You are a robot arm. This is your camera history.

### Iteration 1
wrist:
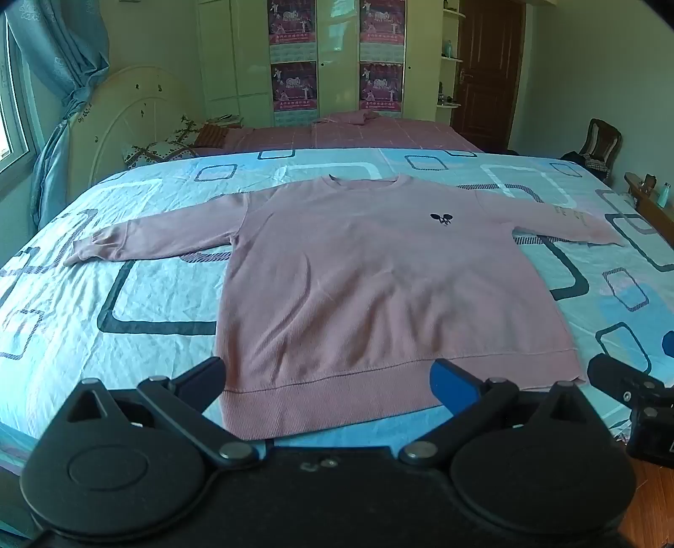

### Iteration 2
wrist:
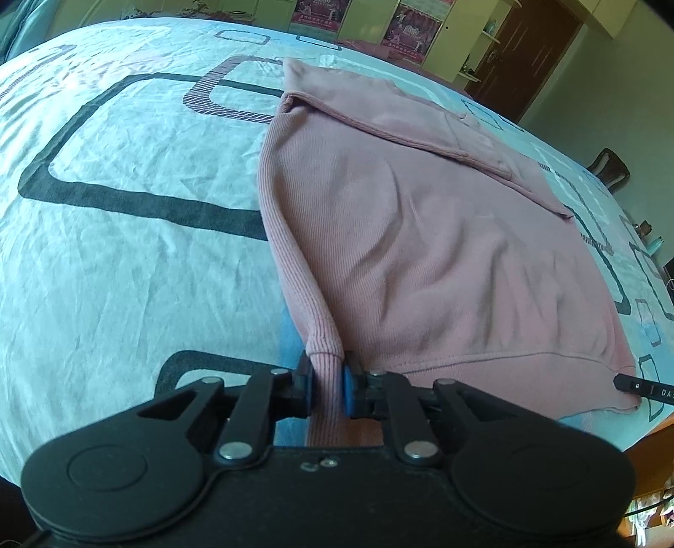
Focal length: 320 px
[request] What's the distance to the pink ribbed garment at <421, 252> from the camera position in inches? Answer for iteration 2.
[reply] 8.6
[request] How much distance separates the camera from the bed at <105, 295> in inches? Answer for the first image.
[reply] 15.9

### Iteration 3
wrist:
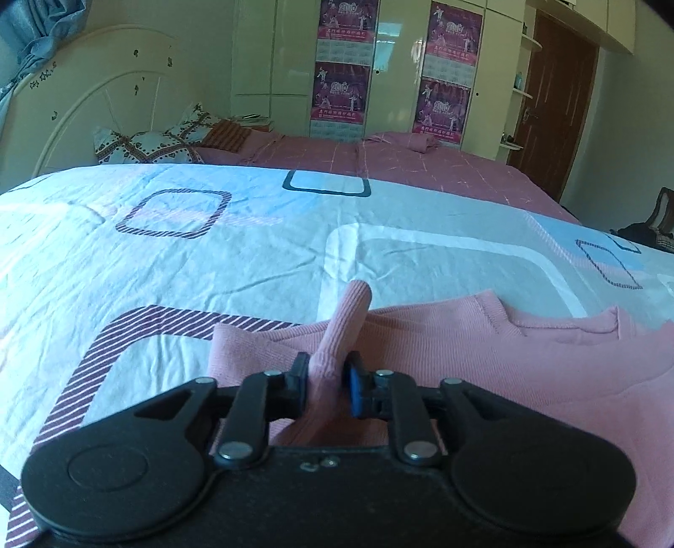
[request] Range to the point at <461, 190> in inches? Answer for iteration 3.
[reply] 43.2
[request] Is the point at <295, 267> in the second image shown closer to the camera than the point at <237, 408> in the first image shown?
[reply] yes
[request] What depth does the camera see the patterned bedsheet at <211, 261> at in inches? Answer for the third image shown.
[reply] 9.2
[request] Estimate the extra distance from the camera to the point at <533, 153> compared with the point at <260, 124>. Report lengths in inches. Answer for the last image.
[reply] 18.2
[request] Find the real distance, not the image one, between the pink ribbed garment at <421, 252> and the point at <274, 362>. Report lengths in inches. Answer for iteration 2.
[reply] 5.2
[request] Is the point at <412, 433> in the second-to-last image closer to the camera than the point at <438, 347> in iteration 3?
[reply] yes
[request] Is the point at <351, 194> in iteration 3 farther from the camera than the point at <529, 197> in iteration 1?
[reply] no
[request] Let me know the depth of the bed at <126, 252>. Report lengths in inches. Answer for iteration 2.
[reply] 5.7
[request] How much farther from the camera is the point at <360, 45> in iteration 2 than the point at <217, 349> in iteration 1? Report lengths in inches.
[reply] 44.1
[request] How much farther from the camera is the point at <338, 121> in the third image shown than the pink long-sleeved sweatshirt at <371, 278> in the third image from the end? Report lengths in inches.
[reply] 63.4
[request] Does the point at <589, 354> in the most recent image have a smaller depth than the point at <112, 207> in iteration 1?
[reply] yes
